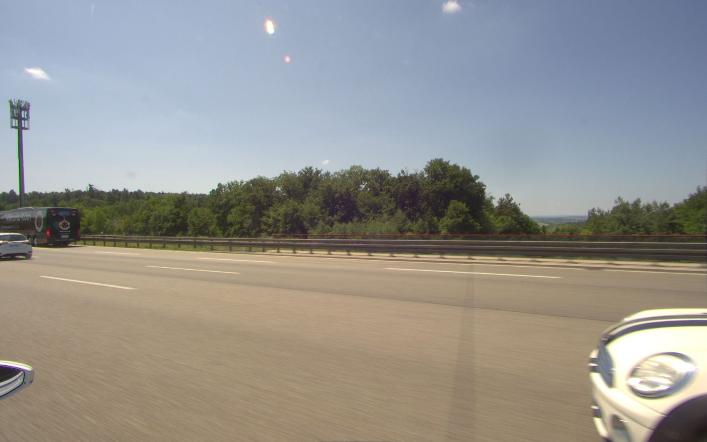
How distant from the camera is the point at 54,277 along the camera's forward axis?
518 inches

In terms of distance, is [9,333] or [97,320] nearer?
[9,333]

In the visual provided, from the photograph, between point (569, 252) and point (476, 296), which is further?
point (569, 252)

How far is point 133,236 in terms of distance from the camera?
3884 centimetres

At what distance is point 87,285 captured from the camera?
11.0 m

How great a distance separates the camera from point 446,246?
665 inches

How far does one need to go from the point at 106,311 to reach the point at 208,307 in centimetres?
192

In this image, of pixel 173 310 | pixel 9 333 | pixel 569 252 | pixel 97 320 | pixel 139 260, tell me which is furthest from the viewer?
pixel 139 260

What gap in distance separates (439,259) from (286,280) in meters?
8.60

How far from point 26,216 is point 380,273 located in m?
39.0

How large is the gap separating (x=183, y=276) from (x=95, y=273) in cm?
440

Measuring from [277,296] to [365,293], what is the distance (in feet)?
7.04

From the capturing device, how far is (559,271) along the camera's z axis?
13034 millimetres

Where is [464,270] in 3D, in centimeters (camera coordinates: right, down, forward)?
(417, 156, 1366)

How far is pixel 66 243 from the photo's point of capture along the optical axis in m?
32.5

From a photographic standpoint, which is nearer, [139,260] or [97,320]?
[97,320]

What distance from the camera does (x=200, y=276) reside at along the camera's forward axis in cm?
1267

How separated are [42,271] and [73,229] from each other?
2148 centimetres

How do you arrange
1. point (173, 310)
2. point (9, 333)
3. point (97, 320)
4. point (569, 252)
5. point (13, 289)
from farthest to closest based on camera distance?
point (569, 252) > point (13, 289) > point (173, 310) > point (97, 320) > point (9, 333)

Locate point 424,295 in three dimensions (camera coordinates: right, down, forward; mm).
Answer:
(1672, 1530, 8528)

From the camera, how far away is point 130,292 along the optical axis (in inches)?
374

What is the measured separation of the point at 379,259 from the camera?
726 inches

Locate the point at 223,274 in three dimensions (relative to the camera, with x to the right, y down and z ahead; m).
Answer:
(-4.80, 1.65, 13.33)
